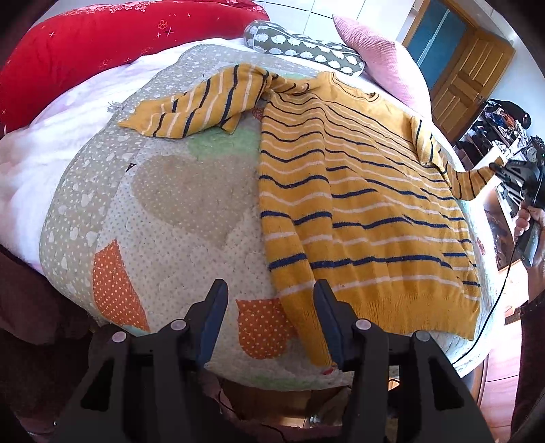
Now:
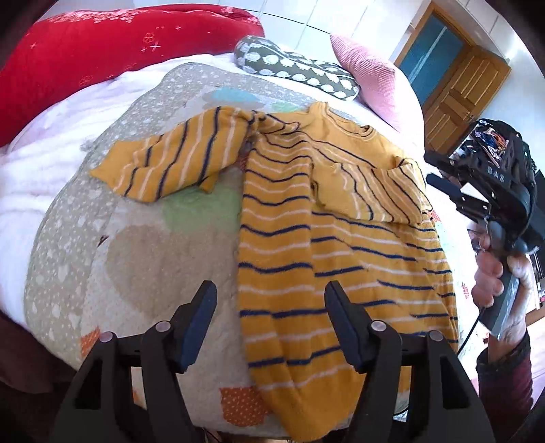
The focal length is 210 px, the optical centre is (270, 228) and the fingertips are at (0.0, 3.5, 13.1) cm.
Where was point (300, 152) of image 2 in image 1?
[312, 106]
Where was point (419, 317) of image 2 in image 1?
[438, 254]
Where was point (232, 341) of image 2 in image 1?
[253, 246]
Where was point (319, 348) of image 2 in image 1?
[342, 257]
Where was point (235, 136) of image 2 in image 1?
[253, 88]
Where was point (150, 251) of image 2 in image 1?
[176, 173]
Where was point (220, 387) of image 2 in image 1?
[238, 299]
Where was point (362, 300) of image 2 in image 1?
[378, 218]
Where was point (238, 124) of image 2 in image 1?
[254, 78]
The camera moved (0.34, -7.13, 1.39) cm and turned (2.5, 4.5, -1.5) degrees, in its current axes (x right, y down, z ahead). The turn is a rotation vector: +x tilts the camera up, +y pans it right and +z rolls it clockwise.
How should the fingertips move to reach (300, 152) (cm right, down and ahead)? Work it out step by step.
In image 1: (312, 106)
Lens distortion: too large to triangulate
Estimated depth ≈ 28.1 cm
Right of the camera ≈ 4.3 cm
Down from the camera ≈ -10.8 cm
Offset = (right, down, depth) - fingertips = (4.3, -10.8, 28.1) - (0.0, 3.5, 13.1) = (4.3, -14.3, 15.0) cm
Between the fingers? no
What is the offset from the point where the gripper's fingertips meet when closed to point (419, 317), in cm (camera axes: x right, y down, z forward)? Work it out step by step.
In image 1: (438, 254)
Lens distortion: too large to triangulate
Estimated depth ≈ 20.8 cm
Right of the camera ≈ 19.7 cm
Down from the camera ≈ 11.7 cm
Offset = (right, down, depth) - fingertips = (19.7, 11.7, 20.8) - (0.0, 3.5, 13.1) = (19.7, 8.2, 7.7) cm
Between the fingers? no
